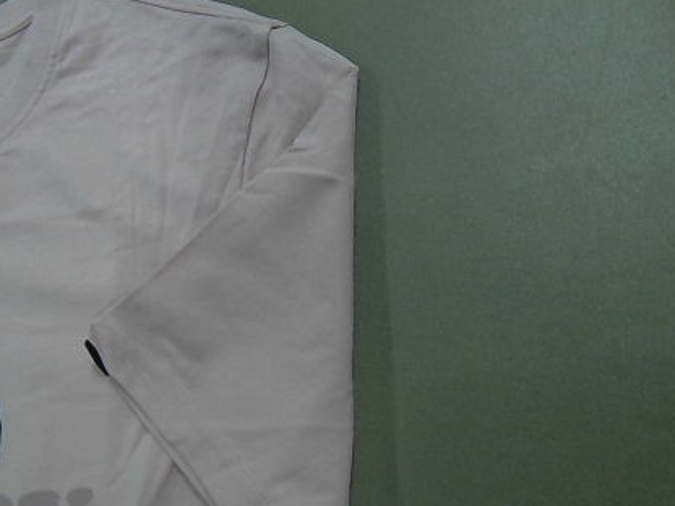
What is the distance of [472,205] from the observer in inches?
12.60

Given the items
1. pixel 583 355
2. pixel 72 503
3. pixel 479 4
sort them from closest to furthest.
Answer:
1. pixel 583 355
2. pixel 72 503
3. pixel 479 4

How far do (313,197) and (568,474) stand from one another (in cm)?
15.2

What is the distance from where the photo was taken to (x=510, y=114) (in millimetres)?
328

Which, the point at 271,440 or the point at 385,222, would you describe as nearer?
the point at 271,440

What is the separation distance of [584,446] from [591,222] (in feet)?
0.289

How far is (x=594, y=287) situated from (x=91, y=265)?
0.224 metres

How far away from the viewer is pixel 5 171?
38.0cm

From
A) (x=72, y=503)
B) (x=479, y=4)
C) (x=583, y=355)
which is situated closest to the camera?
(x=583, y=355)

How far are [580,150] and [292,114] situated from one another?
12.7 cm

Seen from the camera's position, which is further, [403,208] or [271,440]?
[403,208]

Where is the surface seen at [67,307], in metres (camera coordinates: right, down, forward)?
(-0.128, 0.026, 0.349)

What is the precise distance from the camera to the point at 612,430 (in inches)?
11.12

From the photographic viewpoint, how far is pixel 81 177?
368 millimetres

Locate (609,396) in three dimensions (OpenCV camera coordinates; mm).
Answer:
(102, 54, 286)

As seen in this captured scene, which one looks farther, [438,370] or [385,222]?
[385,222]

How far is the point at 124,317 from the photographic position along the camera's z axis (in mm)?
334

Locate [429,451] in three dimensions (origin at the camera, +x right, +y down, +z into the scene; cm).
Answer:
(3.6, 7.8, 29.5)

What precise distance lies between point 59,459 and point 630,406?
0.239m

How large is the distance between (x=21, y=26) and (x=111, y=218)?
0.132 meters

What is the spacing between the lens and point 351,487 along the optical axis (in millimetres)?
296

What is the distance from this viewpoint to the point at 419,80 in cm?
34.3

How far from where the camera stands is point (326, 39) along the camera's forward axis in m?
0.361
